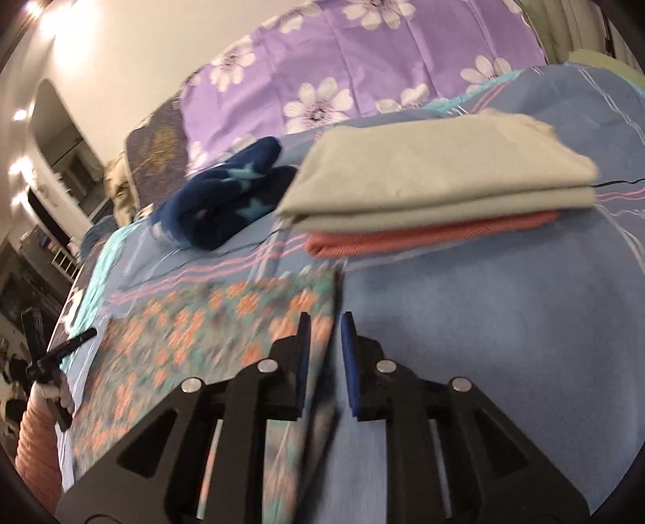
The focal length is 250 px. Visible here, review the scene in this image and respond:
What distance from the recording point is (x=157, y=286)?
1.023ft

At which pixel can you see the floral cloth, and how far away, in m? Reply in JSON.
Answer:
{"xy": [210, 323], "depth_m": 0.202}

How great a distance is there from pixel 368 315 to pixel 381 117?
1.527 feet

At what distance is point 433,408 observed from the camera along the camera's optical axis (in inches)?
2.48

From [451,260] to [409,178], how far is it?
58 mm

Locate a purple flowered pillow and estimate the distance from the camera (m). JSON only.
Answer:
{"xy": [363, 61], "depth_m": 0.584}

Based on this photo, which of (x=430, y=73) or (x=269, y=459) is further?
(x=430, y=73)

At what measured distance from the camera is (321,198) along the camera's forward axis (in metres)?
0.146

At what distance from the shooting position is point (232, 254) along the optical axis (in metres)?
0.271

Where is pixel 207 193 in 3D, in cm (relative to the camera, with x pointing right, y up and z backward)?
(-14.6, 8.0, -28.5)

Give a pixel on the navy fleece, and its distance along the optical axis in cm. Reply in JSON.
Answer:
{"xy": [226, 202], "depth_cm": 30.5}

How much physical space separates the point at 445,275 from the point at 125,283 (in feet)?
1.966

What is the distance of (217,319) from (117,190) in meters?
1.421

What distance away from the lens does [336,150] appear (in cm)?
18.4

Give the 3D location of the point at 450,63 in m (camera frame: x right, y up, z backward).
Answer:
(0.389, 0.587, -0.501)

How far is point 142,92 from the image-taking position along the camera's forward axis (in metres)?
0.841

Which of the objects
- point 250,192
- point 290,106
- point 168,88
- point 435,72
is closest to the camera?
point 250,192

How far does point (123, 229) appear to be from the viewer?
701 millimetres

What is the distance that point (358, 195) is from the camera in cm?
14.0

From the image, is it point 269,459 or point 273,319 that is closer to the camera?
point 269,459
